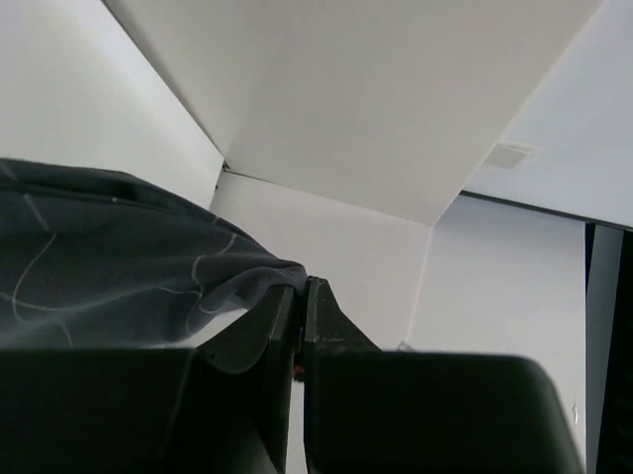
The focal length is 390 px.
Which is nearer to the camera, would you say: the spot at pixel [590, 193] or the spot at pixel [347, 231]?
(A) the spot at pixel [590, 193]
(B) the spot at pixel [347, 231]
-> A
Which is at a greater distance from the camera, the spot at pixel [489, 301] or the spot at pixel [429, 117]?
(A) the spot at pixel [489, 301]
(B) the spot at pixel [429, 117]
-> A
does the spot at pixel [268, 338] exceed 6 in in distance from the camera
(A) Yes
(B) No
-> B
